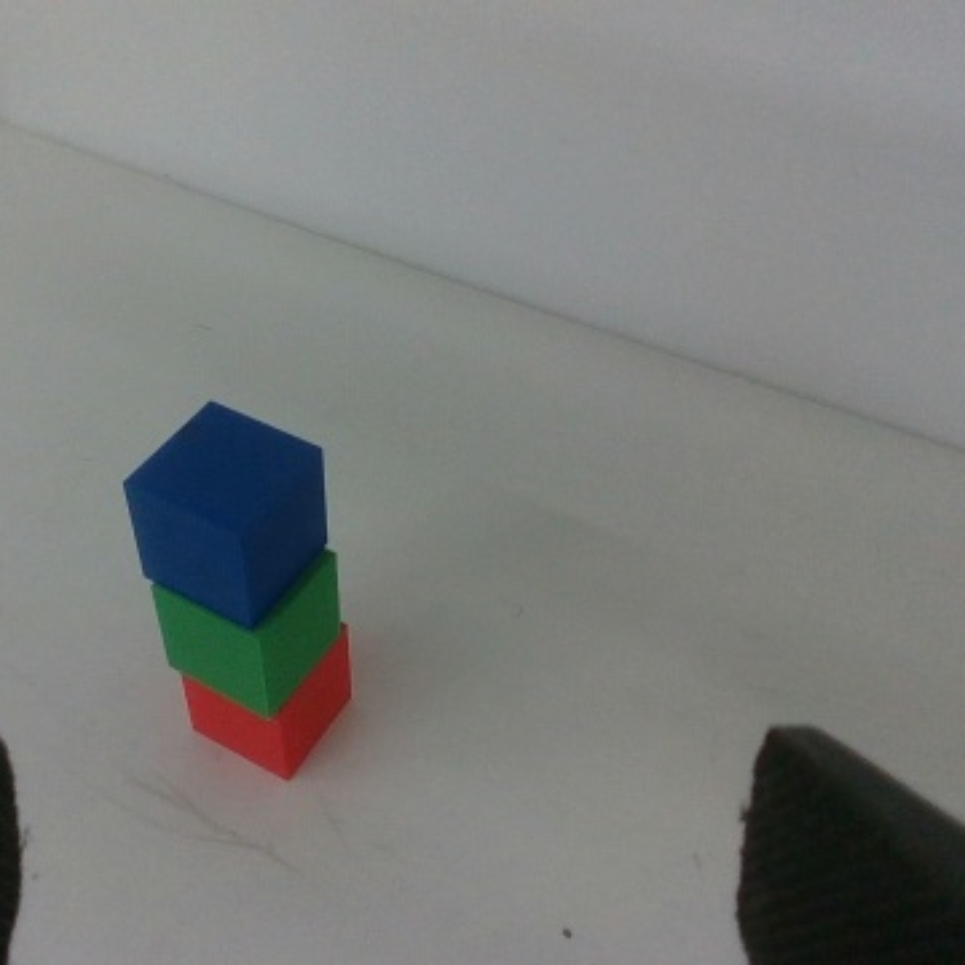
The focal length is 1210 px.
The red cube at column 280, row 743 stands 1.8 inches high.
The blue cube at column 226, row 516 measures 2.8 inches across.
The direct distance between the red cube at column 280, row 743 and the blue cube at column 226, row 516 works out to 4.8 inches.
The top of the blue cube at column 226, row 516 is 6.1 inches above the table.
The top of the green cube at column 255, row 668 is 3.8 inches above the table.
